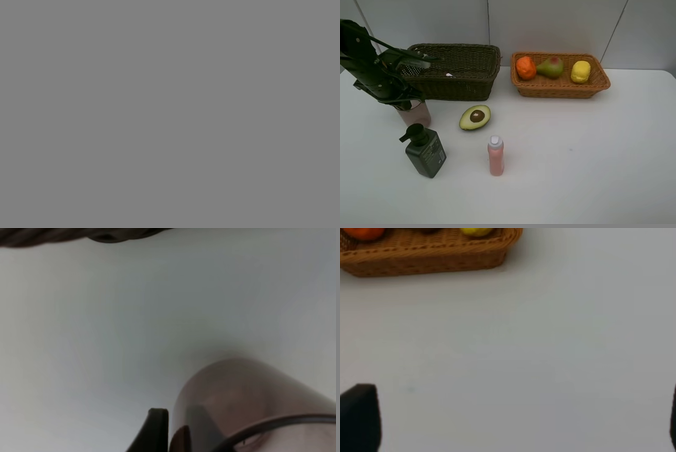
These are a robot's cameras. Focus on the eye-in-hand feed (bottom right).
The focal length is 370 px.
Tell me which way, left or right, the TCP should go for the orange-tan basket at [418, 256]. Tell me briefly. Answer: Left, I think.
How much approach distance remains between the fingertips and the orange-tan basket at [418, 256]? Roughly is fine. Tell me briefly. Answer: Roughly 384 millimetres.
